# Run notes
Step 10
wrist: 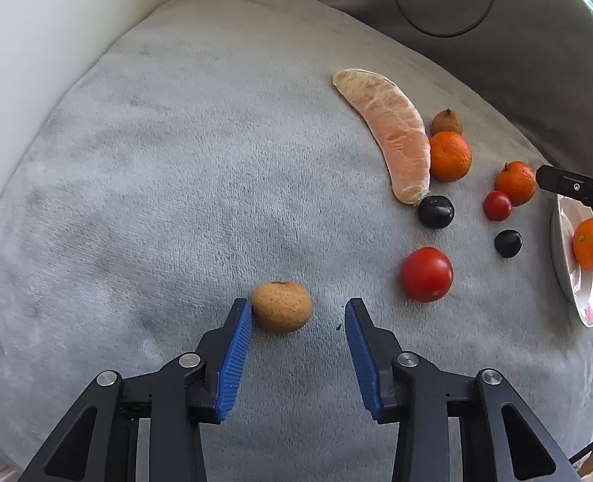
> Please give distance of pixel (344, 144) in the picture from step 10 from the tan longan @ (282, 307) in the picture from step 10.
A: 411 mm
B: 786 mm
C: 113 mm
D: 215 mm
C
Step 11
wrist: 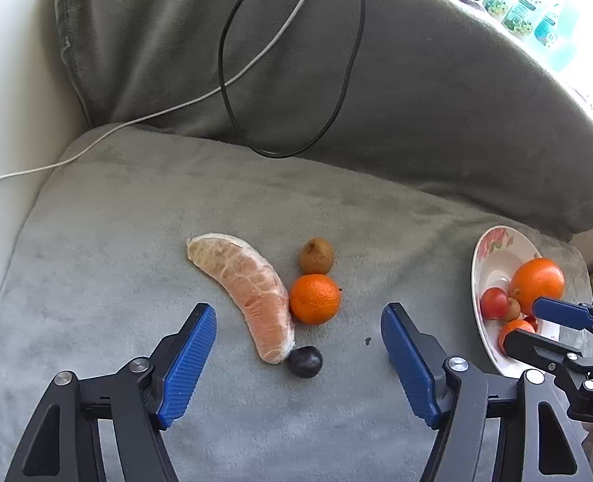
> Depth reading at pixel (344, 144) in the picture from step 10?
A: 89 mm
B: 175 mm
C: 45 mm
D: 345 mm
B
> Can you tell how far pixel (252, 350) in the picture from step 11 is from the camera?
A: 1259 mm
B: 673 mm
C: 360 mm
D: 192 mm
D
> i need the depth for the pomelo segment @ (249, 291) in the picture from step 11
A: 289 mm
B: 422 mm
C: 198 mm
C
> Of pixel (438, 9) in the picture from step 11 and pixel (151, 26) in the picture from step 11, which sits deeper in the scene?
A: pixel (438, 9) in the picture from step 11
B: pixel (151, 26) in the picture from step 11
B
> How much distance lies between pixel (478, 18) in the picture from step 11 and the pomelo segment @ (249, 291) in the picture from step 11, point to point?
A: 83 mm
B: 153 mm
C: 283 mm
C
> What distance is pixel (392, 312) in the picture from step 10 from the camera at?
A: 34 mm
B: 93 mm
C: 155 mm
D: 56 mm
C
